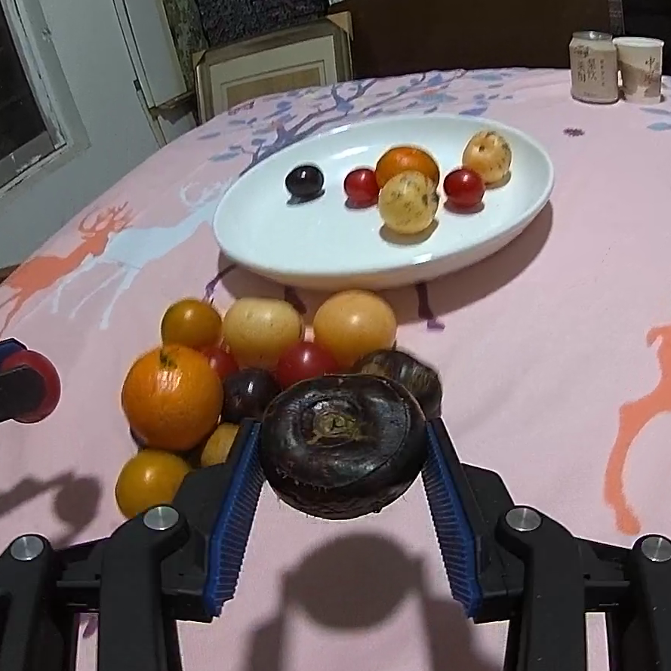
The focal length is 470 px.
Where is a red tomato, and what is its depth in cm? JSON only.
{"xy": [305, 359], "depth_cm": 21.4}
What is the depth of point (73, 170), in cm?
129.4
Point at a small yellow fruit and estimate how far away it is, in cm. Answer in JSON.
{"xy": [485, 155], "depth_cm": 32.8}
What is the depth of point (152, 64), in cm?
146.1
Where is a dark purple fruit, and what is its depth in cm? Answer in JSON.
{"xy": [343, 447], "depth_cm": 10.6}
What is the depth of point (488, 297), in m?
0.258
